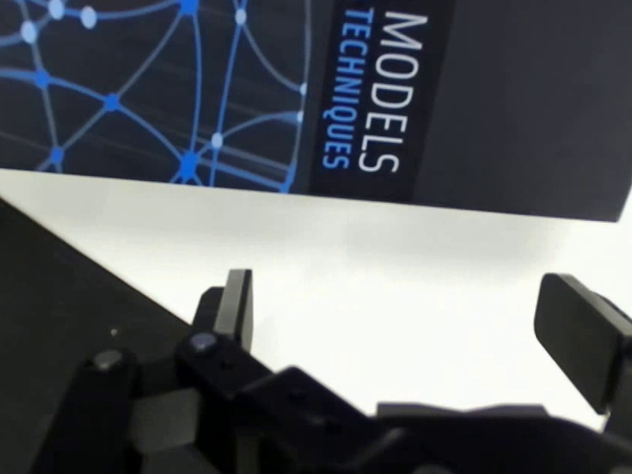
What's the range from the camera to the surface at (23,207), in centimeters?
roughly 18.8 cm

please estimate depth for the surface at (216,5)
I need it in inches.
roughly 4.9 in

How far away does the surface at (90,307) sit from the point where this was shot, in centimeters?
roughly 20.6 cm

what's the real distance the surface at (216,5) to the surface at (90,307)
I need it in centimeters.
roughly 13.4 cm

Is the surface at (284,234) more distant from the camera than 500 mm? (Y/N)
N

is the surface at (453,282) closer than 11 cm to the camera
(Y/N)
N

